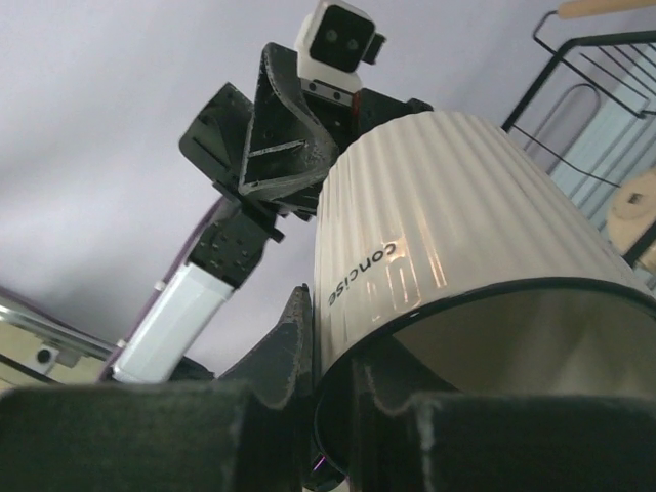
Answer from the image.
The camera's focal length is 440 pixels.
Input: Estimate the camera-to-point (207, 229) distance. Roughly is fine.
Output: Around 16 inches
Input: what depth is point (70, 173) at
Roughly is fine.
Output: Around 28 inches
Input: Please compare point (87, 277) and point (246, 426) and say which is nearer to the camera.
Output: Point (246, 426)
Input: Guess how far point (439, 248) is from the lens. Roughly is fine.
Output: Around 4 inches
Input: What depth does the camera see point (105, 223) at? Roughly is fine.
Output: Around 30 inches
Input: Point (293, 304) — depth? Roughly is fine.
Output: Around 5 inches
